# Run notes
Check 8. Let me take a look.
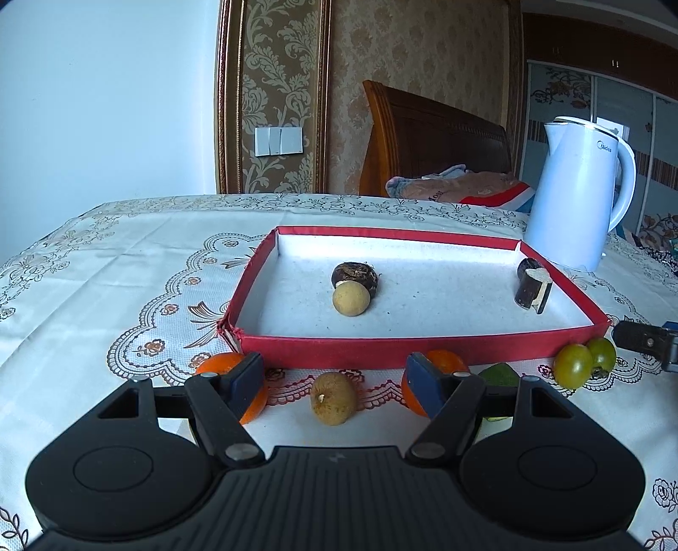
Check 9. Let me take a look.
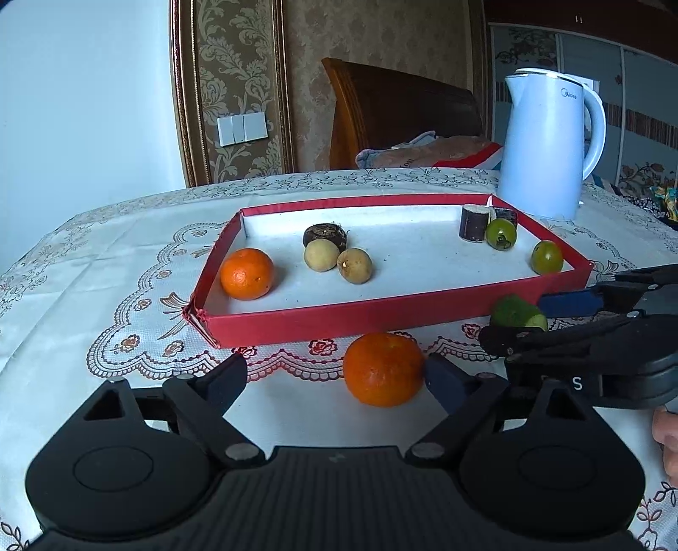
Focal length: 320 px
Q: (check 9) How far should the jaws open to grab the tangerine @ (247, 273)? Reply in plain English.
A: To fit around the tangerine @ (247, 273), the fingers should spread 4.2 cm.
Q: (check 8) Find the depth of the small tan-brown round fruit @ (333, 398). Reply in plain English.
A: Seen from the camera, the small tan-brown round fruit @ (333, 398) lies at a depth of 16.1 cm.
